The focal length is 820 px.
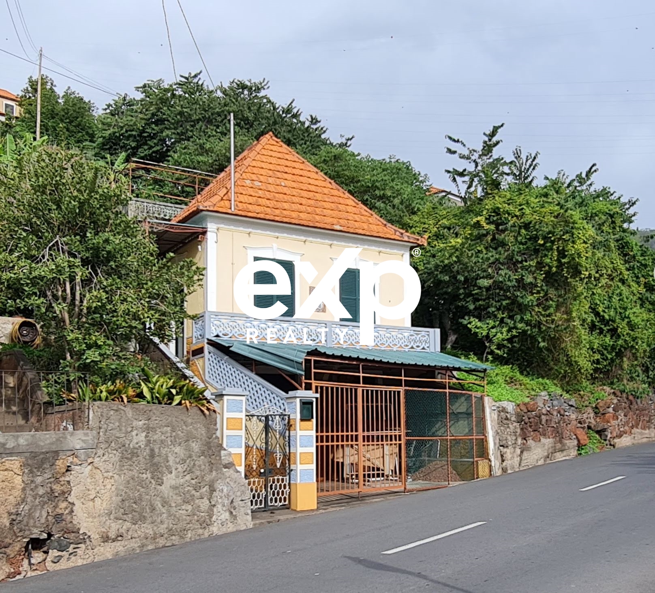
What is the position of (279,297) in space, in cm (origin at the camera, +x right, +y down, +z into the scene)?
(-131, 4, 2222)

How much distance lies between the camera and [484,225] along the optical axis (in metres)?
26.7

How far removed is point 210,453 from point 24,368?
3.35 meters

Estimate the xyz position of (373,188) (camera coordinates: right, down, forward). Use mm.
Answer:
(1822, -4278, 32469)

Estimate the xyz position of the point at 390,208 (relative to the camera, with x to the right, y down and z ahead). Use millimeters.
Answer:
(2447, -3429, 32031)

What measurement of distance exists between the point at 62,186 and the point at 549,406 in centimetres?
1612

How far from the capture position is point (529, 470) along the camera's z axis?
2094 centimetres

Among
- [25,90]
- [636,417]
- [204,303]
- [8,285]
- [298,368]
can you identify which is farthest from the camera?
[25,90]

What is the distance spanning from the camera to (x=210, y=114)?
35781mm

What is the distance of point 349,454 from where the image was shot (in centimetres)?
1745

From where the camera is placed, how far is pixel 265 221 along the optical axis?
22.0 m

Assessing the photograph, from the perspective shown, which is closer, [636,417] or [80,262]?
[80,262]

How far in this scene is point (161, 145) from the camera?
3619cm

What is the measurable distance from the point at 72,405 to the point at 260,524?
3.78m

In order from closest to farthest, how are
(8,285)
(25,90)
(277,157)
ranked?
1. (8,285)
2. (277,157)
3. (25,90)

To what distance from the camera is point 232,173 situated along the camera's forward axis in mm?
21688

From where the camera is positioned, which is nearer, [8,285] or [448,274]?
[8,285]

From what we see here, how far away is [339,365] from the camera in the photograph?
21.4m

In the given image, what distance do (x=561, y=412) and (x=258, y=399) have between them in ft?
38.0

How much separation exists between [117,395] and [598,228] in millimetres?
23127

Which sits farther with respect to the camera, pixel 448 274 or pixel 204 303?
pixel 448 274

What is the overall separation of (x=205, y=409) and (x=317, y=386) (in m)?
6.07

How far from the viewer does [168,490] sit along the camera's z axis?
11852 millimetres
